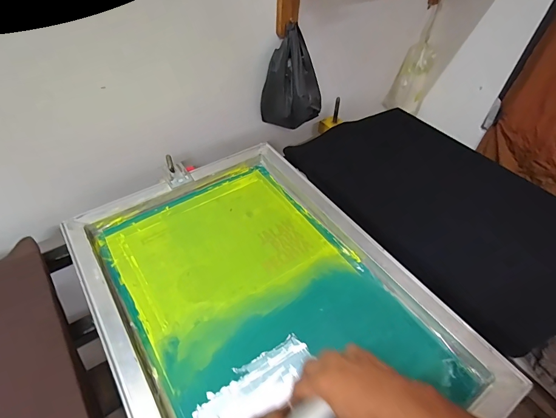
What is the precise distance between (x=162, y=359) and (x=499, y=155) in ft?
3.619

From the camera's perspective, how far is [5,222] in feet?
2.516

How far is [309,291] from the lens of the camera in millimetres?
592

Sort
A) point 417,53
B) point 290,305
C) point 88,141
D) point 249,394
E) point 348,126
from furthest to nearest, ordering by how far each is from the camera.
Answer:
1. point 417,53
2. point 88,141
3. point 348,126
4. point 290,305
5. point 249,394

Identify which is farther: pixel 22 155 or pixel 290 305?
pixel 22 155

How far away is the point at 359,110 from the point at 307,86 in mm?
474

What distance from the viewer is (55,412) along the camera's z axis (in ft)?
1.666

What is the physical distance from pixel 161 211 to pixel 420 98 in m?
0.969

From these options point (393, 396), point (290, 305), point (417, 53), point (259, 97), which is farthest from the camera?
point (417, 53)

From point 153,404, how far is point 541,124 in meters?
1.124

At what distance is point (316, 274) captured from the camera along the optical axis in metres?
0.612

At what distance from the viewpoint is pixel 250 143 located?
958mm

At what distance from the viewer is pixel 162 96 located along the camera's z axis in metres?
0.822

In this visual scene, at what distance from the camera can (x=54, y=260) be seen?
0.705m

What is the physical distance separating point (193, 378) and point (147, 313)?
0.135 meters

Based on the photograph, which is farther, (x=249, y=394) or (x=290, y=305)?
(x=290, y=305)

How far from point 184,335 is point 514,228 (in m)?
0.637

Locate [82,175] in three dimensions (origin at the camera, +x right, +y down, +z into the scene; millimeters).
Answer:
(-461, -78, 804)

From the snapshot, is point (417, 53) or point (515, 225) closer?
point (515, 225)

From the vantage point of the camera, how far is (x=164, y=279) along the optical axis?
59.6cm

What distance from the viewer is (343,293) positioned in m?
0.583

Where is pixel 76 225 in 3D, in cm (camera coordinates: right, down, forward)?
(-38.4, 3.2, 65.1)

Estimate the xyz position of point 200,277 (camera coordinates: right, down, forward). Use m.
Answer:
(-0.135, 0.120, 0.598)
